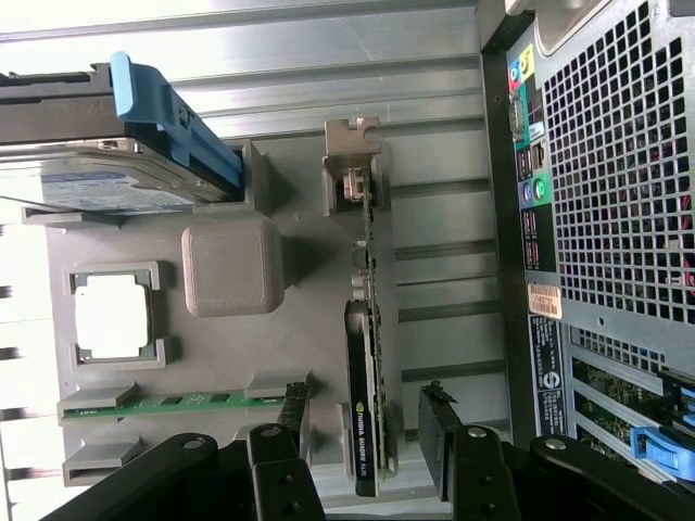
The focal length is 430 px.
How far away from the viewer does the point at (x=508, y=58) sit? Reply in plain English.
25 cm or so.

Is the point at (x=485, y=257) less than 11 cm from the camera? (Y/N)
N

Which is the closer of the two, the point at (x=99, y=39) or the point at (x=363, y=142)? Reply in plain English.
The point at (x=363, y=142) is closest.

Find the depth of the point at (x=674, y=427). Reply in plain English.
I'd estimate 15 cm.

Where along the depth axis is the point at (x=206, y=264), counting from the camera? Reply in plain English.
Close to 13 cm.

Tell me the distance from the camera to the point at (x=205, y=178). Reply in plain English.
Roughly 18 cm.

